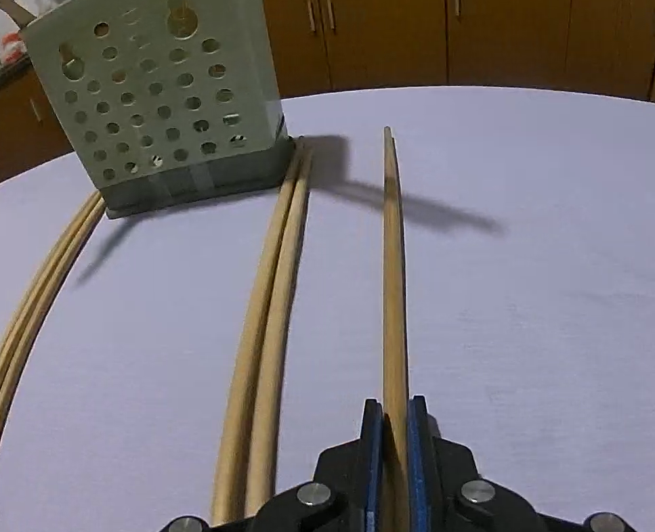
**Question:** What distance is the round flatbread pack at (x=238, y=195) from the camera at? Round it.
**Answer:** No round flatbread pack visible.

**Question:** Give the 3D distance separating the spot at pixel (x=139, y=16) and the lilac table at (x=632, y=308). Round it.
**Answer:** About 26 cm.

